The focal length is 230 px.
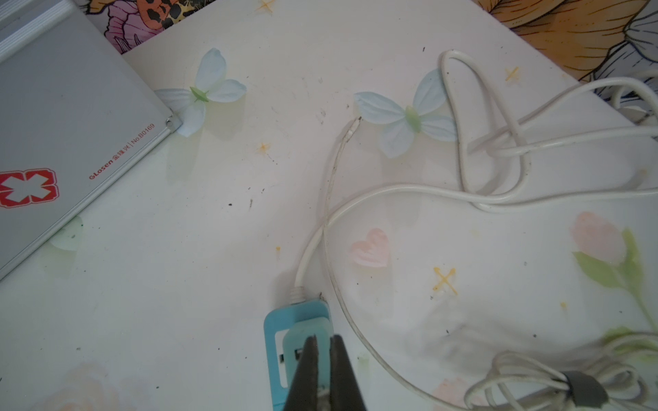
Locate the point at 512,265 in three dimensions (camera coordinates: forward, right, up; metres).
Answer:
(0.203, 0.168, -0.042)

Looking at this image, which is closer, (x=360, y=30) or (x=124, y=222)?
(x=124, y=222)

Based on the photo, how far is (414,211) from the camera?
21.9cm

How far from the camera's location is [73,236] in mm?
227

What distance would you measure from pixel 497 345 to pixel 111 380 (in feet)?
1.058

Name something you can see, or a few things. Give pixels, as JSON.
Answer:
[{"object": "teal USB adapter", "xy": [309, 331]}]

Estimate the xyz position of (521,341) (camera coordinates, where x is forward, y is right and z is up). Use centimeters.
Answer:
(18.8, 16.3, -9.6)

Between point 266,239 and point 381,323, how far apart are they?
12.4 cm

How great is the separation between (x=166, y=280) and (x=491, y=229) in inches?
11.96

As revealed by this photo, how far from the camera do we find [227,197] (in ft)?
0.760

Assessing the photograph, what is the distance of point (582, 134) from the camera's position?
0.215m

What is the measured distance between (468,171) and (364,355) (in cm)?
18.7

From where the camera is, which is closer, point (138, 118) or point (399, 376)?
point (399, 376)

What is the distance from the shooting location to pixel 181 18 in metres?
0.323

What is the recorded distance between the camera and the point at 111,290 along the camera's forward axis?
212 millimetres

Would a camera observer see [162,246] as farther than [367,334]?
Yes

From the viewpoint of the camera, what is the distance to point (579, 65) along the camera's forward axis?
289mm

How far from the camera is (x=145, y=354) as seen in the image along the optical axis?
19.7 centimetres
